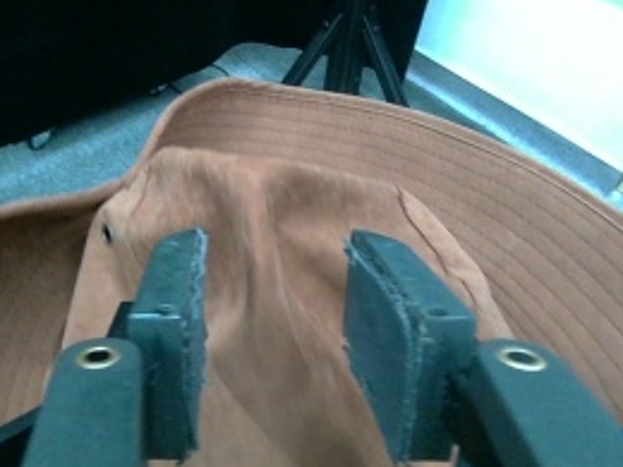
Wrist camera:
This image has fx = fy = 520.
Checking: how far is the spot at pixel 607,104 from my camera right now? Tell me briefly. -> Around 4.5ft.
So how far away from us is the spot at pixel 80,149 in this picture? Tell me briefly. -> Close to 4.4ft.
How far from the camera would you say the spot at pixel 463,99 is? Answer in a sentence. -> It's about 5.3ft away.
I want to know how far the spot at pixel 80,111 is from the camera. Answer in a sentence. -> It's about 4.1ft away.
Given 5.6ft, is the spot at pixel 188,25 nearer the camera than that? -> Yes
